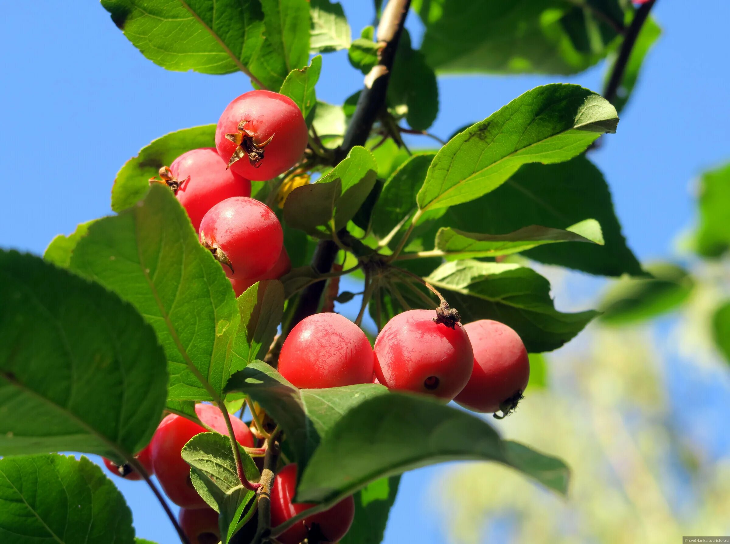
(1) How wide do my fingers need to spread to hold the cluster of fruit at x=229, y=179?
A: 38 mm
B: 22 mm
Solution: A
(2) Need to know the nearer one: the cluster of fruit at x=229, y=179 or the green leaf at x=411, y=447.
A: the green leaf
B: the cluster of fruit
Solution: A
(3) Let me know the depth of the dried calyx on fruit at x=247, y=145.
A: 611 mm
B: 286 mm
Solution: B
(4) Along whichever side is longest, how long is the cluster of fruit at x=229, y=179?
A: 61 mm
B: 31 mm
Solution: A
